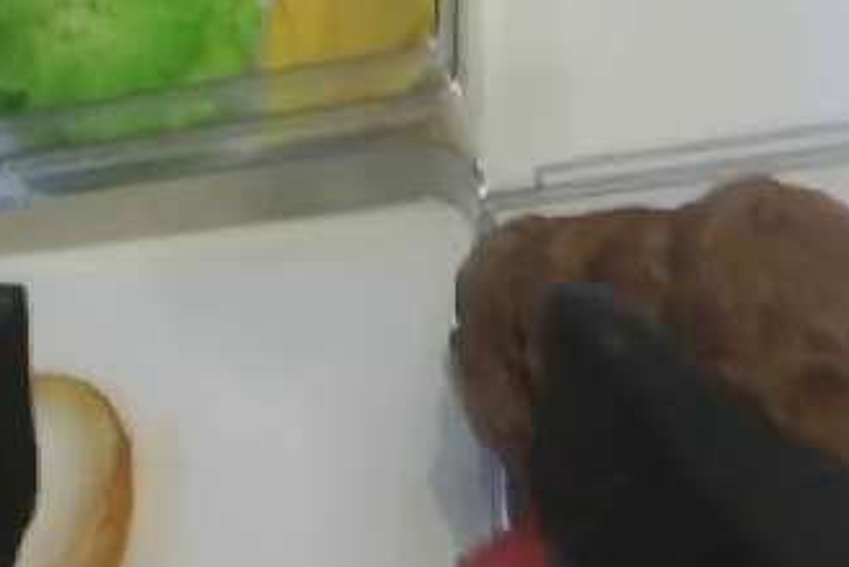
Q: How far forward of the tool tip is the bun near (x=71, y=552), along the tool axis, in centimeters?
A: 21.9 cm.
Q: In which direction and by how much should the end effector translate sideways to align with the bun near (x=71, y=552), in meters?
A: Left 0.067 m.
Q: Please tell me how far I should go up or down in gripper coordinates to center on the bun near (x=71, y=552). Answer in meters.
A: Down 0.208 m.
